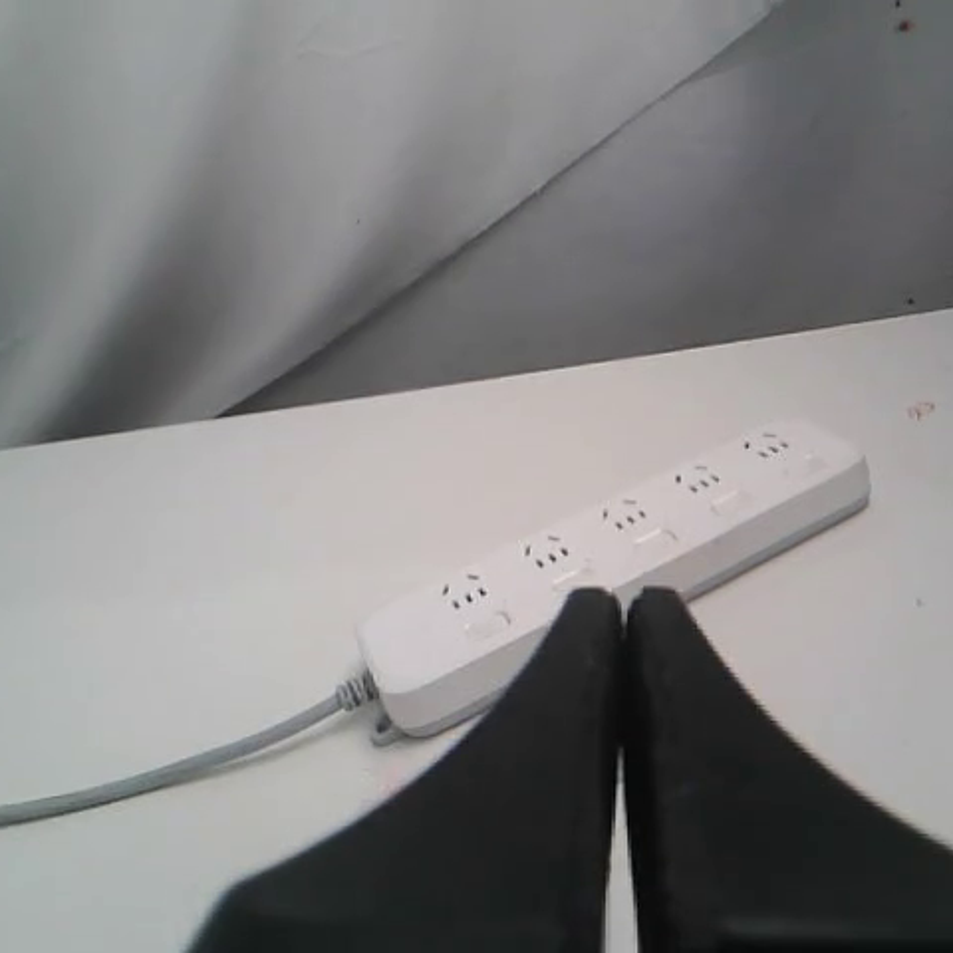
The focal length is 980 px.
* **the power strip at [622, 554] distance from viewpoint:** 44.1 centimeters
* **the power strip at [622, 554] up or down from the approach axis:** down
